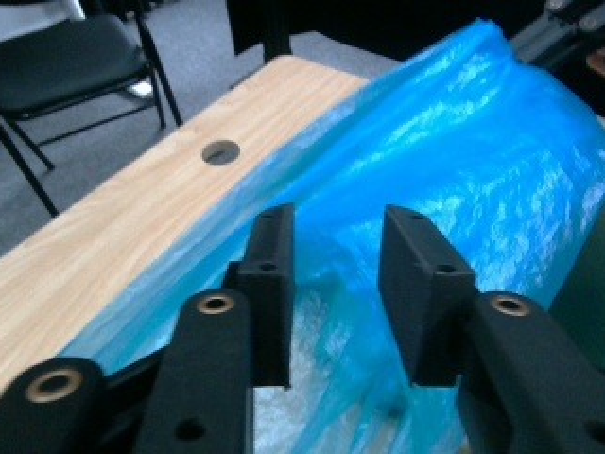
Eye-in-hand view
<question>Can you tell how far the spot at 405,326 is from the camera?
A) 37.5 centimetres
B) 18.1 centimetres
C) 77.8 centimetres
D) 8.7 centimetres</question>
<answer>D) 8.7 centimetres</answer>
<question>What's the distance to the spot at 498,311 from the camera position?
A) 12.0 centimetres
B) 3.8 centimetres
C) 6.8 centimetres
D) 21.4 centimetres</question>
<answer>C) 6.8 centimetres</answer>
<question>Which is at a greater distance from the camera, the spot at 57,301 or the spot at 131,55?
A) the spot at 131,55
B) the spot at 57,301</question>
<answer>A) the spot at 131,55</answer>
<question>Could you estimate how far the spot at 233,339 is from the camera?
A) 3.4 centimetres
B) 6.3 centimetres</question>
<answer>B) 6.3 centimetres</answer>
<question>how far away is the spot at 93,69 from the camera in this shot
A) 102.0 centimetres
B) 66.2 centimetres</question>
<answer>A) 102.0 centimetres</answer>
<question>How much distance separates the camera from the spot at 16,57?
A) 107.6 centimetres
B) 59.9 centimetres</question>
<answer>A) 107.6 centimetres</answer>
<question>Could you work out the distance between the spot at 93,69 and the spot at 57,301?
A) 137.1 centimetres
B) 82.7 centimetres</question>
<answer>B) 82.7 centimetres</answer>
